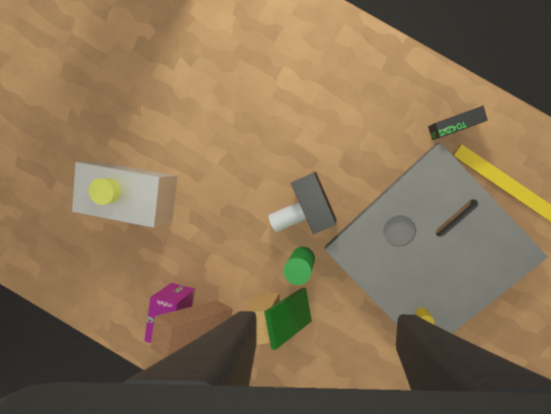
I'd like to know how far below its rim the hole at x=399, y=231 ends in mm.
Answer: 7
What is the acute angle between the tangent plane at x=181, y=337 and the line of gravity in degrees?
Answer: 28
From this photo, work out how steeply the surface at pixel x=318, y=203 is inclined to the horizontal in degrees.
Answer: 1
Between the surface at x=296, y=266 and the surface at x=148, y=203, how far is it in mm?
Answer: 193
